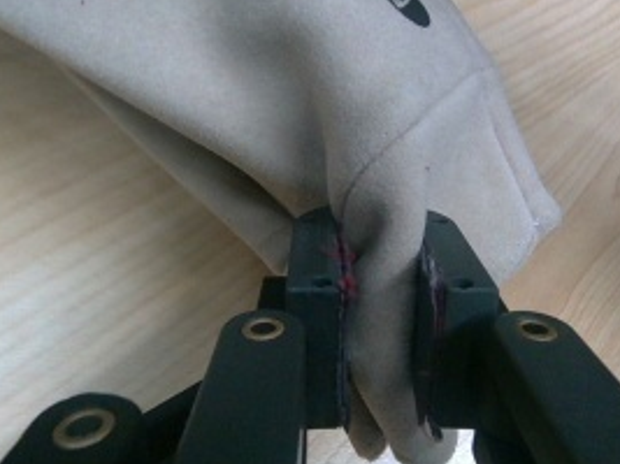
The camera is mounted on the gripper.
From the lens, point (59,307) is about 14.8 centimeters away.
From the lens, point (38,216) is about 16.0 centimeters away.
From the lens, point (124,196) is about 16.9 centimeters away.
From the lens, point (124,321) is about 14.9 centimeters away.
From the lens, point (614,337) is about 17.8 centimeters away.
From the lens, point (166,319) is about 15.2 centimeters away.
